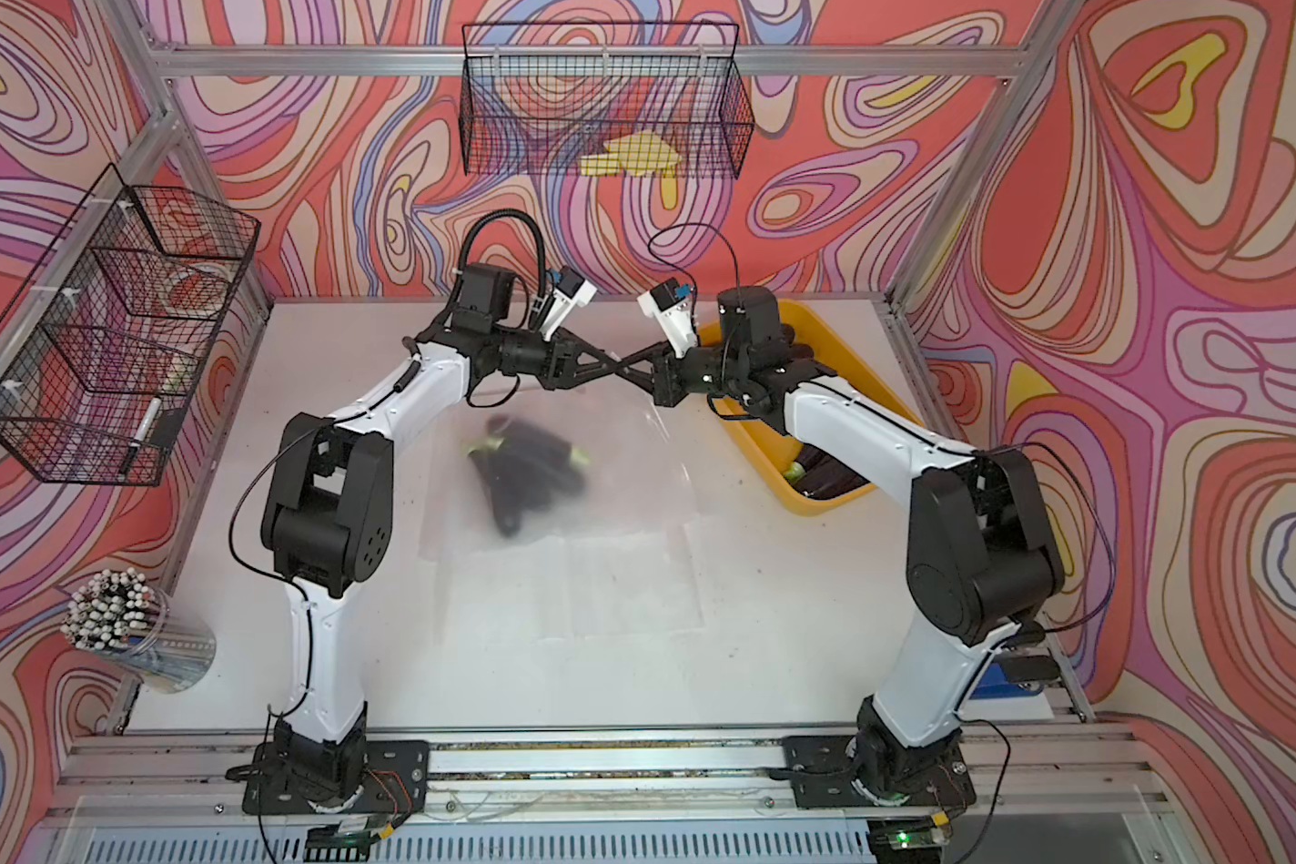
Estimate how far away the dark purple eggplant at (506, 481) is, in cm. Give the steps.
Opposite edges: (493, 438), (518, 524)
Real span ~ 12.7 cm
Apparent span = sqrt((518 - 493)**2 + (524 - 438)**2) = 90 px
Focal length ~ 670 px
Distance = focal length * real span / apparent span = 670 * 12.7 / 90 = 94.5 cm
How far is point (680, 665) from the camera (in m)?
0.827
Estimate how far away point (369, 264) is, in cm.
120.9
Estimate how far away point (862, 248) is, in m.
1.195
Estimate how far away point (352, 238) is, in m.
1.165
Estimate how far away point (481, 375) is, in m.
0.742
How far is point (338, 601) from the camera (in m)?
0.564
